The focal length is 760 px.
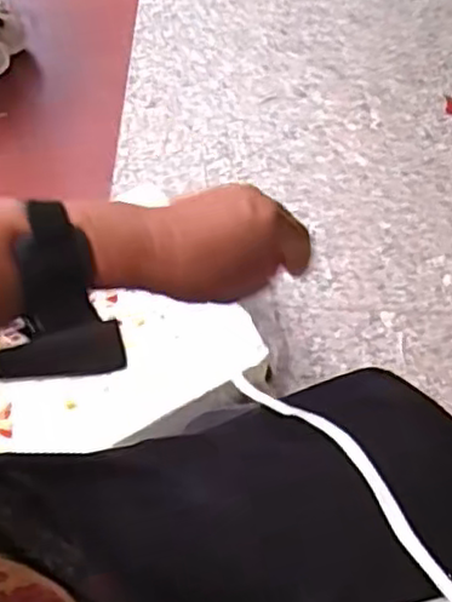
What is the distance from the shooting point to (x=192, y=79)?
3.798 ft

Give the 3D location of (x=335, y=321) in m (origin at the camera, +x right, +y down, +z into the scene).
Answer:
(0.140, 0.025, 0.968)

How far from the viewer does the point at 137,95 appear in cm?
114.4

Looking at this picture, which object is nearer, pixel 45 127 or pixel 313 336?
pixel 313 336

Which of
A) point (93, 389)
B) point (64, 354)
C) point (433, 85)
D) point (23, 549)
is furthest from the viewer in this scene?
point (433, 85)

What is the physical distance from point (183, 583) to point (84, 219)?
0.19 meters

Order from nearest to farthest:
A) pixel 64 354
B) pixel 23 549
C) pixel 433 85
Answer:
pixel 23 549 → pixel 64 354 → pixel 433 85

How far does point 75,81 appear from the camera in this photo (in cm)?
124.5

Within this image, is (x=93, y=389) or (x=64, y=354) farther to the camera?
(x=93, y=389)

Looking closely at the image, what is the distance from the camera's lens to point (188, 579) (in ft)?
1.29

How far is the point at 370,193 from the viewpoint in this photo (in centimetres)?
106.6

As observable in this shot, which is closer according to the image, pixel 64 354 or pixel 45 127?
pixel 64 354

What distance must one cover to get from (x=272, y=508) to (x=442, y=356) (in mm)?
590

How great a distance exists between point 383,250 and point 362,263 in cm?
3.7

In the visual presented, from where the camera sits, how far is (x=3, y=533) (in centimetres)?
38.8

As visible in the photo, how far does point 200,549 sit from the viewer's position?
403mm

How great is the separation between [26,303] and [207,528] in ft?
0.50

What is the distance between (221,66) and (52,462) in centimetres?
86.2

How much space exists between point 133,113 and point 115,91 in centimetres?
17.5

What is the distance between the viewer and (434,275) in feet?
3.30

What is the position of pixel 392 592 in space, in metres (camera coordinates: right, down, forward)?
(0.088, 0.153, 0.411)

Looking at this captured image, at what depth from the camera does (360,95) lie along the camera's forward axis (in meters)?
1.16

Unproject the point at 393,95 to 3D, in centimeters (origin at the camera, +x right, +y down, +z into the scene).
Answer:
(26.2, -32.3, 115.8)
